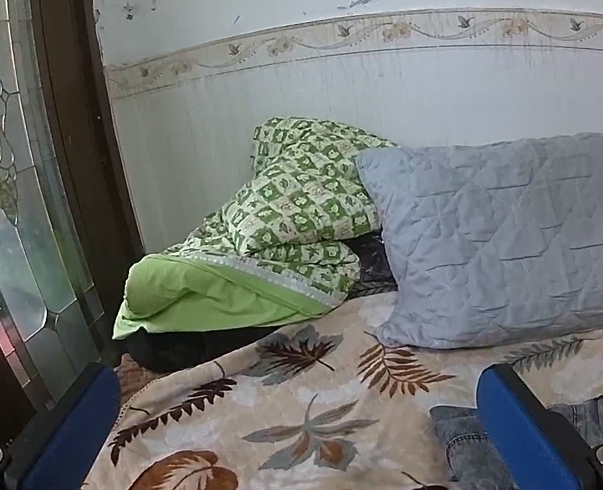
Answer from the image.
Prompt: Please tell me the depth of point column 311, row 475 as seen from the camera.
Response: 45.5 cm.

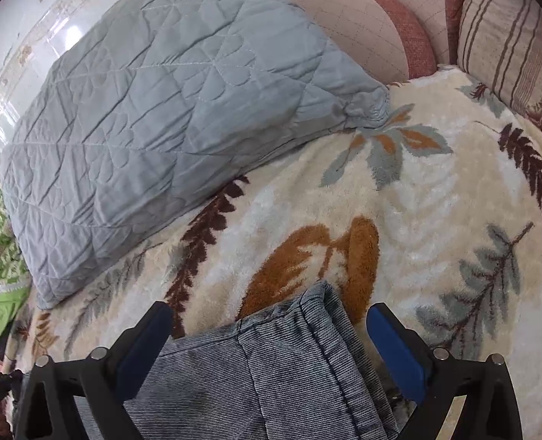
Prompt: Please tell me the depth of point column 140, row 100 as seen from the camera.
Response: 19.3 cm.

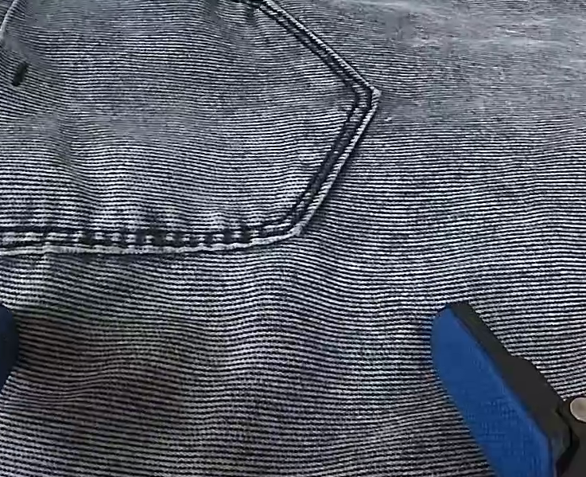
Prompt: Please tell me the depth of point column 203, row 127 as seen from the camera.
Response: 14.3 cm.

